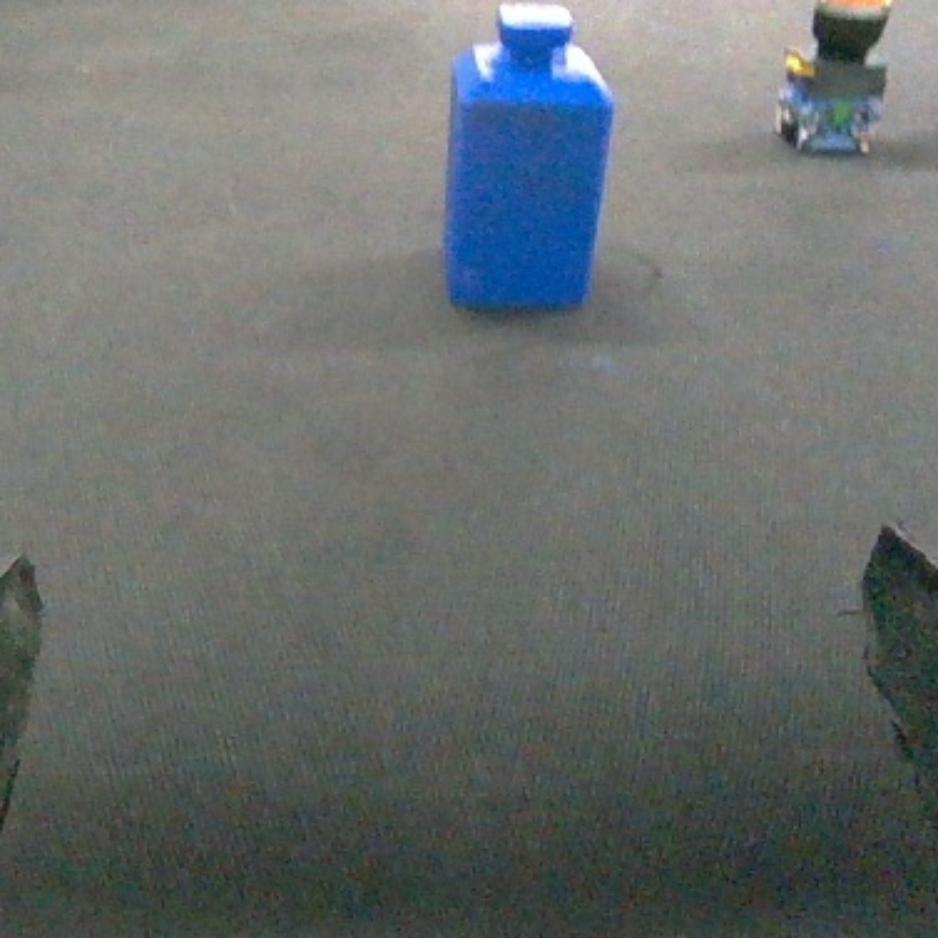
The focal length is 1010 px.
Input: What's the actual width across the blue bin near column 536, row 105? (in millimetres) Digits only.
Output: 48
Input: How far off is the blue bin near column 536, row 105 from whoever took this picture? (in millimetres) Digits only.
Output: 297
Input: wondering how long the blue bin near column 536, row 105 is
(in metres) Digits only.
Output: 0.094
